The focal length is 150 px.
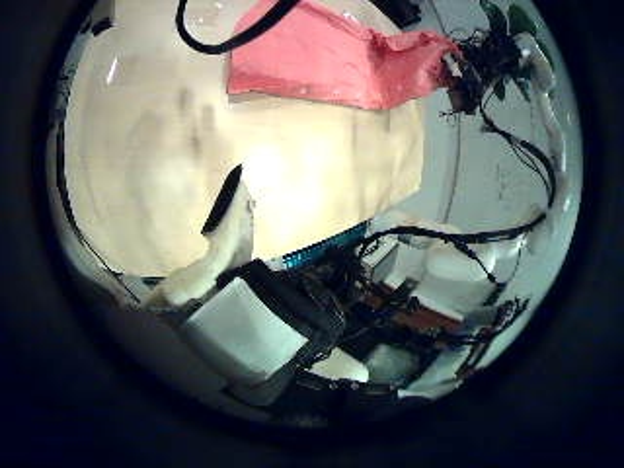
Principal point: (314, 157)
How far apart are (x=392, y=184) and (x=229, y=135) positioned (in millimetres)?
500

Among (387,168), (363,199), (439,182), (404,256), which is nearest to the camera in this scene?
(363,199)

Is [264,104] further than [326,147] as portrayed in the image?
No

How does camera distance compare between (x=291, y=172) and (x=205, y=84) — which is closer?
(x=205, y=84)

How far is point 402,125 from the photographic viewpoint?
475 millimetres

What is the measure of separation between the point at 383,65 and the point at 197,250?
590mm

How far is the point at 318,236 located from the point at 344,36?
0.47m

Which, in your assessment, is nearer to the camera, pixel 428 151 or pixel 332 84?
pixel 332 84

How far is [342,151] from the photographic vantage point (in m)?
0.32

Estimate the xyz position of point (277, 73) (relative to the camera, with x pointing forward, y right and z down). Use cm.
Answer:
(21.1, -5.8, -13.5)

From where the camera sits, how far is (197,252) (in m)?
0.17

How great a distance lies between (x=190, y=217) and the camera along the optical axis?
0.548 ft

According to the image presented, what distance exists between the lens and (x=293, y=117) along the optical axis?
0.25 meters

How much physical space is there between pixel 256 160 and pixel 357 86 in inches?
11.03

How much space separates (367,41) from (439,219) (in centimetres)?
130.1

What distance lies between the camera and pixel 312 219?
0.965 ft

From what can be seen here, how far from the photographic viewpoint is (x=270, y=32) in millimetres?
195

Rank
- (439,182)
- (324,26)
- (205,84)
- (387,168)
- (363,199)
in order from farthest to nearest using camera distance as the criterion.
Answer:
(439,182)
(387,168)
(363,199)
(324,26)
(205,84)

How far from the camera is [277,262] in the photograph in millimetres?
292

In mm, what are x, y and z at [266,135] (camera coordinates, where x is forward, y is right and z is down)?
(224, -76, -35)

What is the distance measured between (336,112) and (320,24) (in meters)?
0.20

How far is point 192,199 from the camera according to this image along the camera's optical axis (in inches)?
6.64

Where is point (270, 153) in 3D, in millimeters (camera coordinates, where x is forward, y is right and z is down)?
(231, -71, -8)
